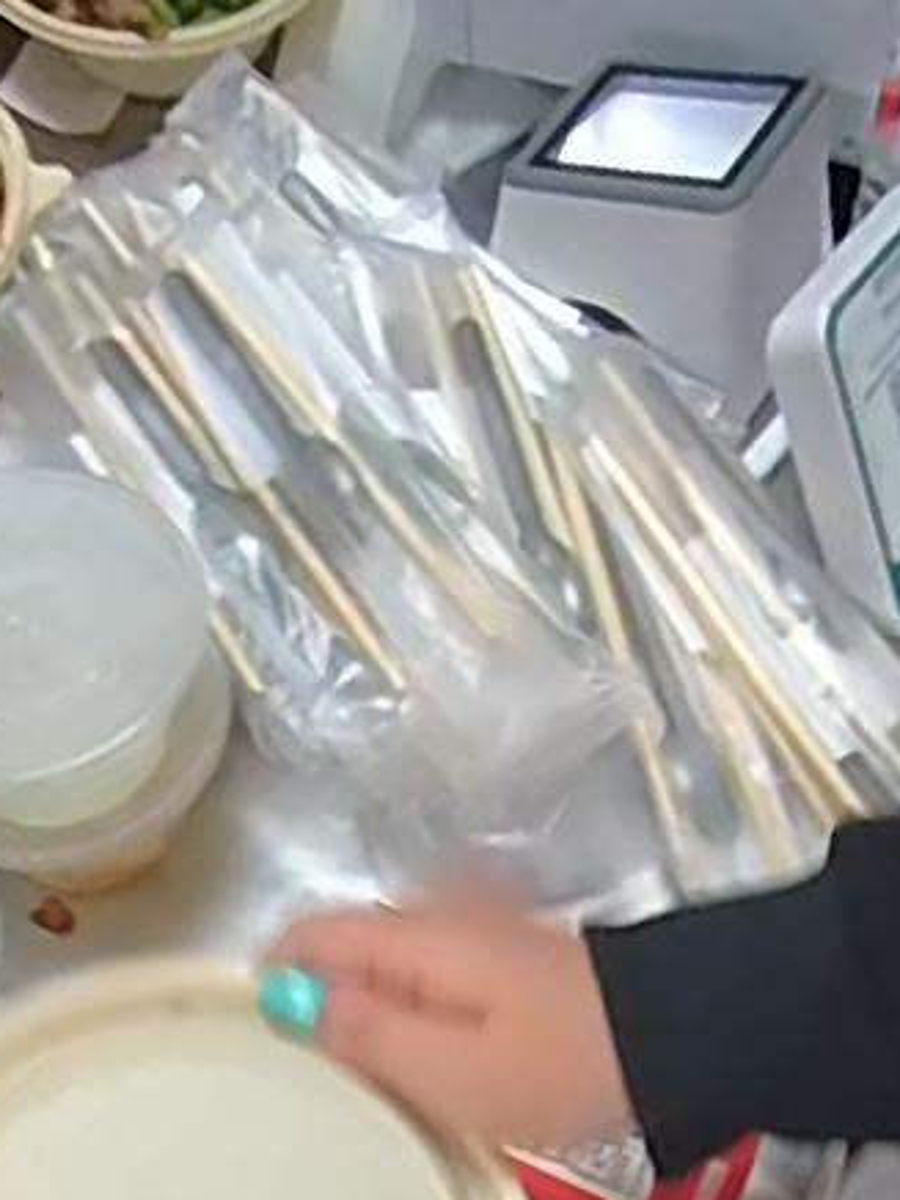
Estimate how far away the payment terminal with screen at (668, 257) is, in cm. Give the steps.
Opposite edges: (563, 99), (815, 269)
Real size ≈ 11.9 cm
Size in the image = sqrt((815 - 563)^2 + (269 - 99)^2) = 304 px
Focal length ≈ 1670 px
Distance from the camera = focal length * real size / size in the image = 1670 * 11.9 / 304 = 65.4 cm
